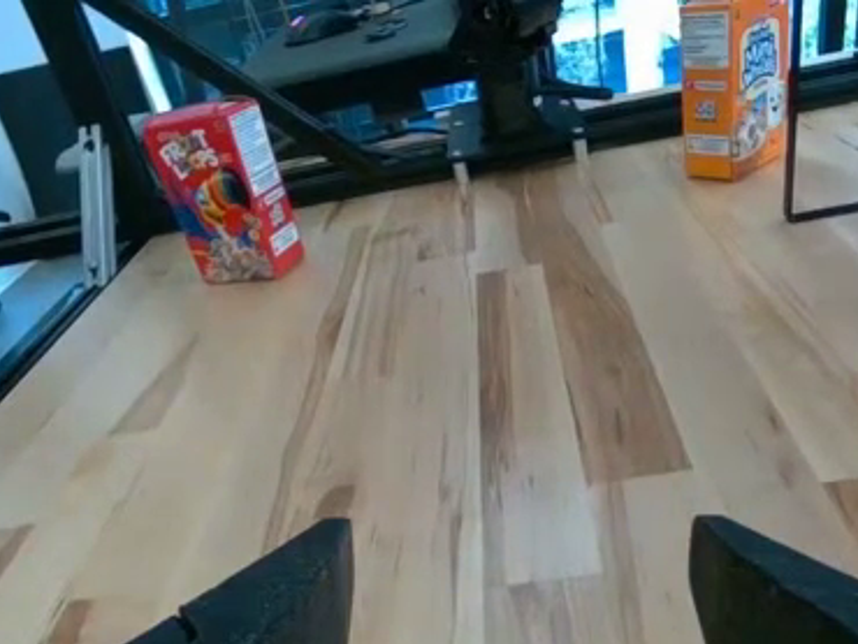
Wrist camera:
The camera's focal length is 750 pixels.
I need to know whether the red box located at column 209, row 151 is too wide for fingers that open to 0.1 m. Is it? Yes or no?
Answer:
no
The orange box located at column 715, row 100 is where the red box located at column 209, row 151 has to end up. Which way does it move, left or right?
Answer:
right
